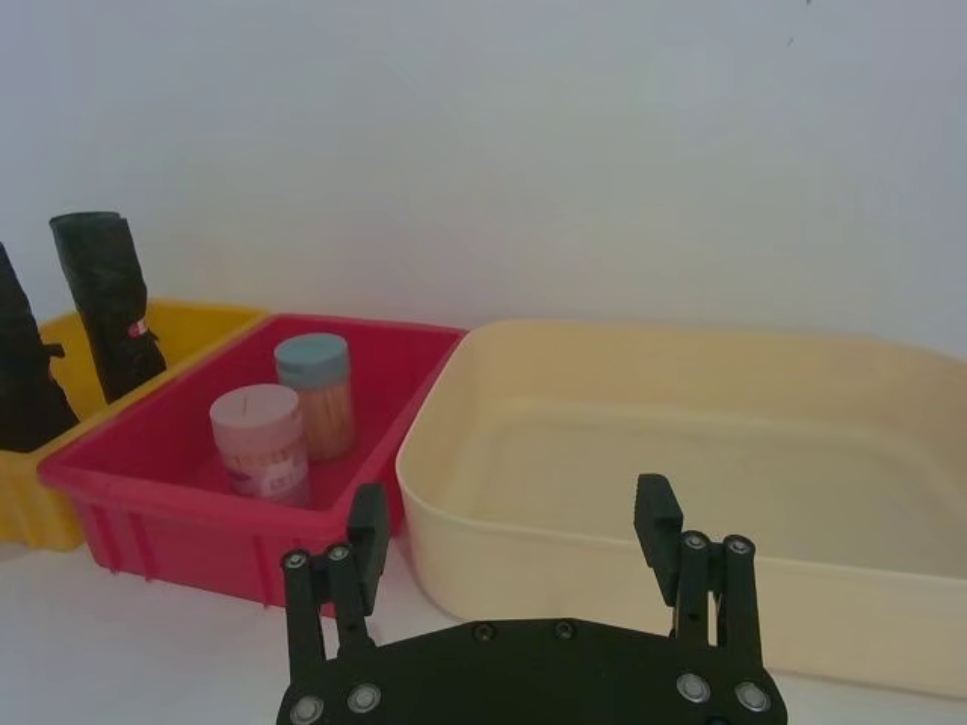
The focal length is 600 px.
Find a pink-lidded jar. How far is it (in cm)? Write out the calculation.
Pixel: (257, 419)
Edge pixels: (221, 453), (305, 442)
Apparent size = √((305 − 221)² + (453 − 442)²) = 85 px
True size ≈ 4.6 cm
Depth = focal length × true size ÷ apparent size = 600 × 4.6 ÷ 85 = 32.5 cm
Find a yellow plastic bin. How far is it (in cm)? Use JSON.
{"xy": [38, 520], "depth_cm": 34.2}
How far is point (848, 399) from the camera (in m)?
0.47
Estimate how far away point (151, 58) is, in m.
0.52
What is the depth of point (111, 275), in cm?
43.2
